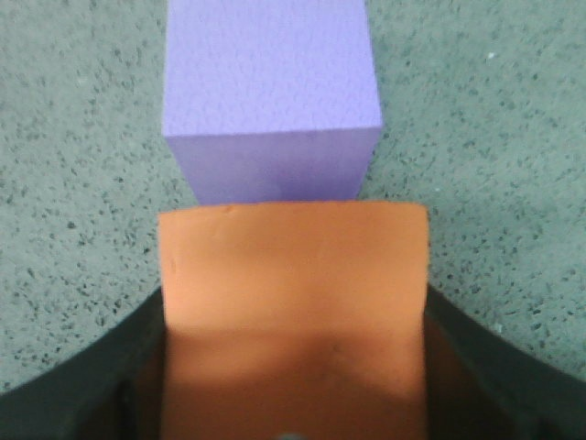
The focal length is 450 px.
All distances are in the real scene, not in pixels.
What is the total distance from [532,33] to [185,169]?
0.172m

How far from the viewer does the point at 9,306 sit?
0.162 m

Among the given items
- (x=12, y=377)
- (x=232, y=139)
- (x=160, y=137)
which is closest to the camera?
(x=232, y=139)

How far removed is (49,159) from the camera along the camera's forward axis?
0.604 ft

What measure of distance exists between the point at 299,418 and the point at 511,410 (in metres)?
0.040

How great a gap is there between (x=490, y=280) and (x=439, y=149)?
55 millimetres

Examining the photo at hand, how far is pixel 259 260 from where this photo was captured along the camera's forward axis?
8.9 centimetres

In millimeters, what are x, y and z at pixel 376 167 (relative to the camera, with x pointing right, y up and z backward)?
(34, 13, -182)

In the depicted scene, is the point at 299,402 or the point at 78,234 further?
the point at 78,234

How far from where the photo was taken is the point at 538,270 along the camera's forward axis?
0.167 meters

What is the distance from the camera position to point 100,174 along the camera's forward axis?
0.596 ft

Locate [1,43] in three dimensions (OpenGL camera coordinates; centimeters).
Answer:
(-13.3, 7.1, -20.6)

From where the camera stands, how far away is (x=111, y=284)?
0.165 m

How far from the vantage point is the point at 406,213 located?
94 mm

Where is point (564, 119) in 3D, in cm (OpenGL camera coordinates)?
(11.4, 3.4, -19.1)

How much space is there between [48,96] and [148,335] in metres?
0.152

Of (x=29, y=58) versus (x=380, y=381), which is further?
(x=29, y=58)

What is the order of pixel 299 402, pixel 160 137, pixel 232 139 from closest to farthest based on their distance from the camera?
pixel 299 402, pixel 232 139, pixel 160 137

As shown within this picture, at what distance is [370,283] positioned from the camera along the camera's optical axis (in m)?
0.091

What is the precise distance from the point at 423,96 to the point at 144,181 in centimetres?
12.2

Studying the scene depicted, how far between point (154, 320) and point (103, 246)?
0.299ft

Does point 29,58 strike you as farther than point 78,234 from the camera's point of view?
Yes

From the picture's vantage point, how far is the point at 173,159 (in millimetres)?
184
